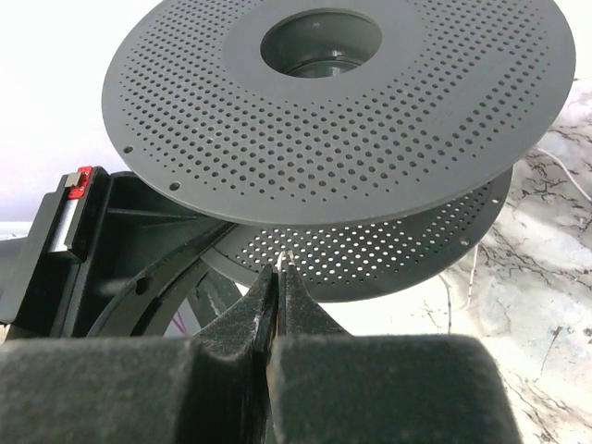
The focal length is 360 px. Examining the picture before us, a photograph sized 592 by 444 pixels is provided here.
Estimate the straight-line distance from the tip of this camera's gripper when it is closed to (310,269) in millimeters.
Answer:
23

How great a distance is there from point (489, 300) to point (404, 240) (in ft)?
0.47

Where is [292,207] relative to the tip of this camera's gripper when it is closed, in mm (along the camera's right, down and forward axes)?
(4, -25, -38)

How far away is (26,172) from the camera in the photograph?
2.344 feet

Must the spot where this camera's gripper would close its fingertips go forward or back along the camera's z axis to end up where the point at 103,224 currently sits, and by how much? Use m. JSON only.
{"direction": "forward", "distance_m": 0.024}

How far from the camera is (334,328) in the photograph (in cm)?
8.2

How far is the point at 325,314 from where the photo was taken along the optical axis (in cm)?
9.1

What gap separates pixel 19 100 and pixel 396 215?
77.4 cm

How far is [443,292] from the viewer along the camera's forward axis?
0.962 ft

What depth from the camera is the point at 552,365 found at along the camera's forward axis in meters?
0.24

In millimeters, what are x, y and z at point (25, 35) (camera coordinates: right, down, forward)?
(-446, -308, 585)

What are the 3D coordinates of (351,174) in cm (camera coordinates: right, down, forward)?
(1.7, -1.6, 11.7)

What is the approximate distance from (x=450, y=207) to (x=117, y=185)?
16.9 cm

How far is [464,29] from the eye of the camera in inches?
5.73

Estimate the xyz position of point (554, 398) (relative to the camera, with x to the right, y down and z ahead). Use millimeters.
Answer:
(169, 115, 236)

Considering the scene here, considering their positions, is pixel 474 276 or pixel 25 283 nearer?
pixel 25 283

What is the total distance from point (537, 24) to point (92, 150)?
2.669ft

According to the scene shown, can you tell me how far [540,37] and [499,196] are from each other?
0.228 feet

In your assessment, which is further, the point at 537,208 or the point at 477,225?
the point at 537,208

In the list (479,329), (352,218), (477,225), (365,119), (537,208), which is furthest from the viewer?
(479,329)

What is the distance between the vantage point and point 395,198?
10.8 cm

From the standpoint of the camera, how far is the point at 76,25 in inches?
24.02

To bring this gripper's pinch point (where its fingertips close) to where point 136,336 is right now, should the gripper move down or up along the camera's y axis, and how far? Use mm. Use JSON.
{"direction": "down", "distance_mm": 32}

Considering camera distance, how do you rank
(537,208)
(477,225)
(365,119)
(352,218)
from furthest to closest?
(537,208), (477,225), (365,119), (352,218)

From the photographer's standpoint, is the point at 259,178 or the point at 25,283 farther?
the point at 25,283

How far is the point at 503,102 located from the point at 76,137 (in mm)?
804

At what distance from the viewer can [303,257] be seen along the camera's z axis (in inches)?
6.81
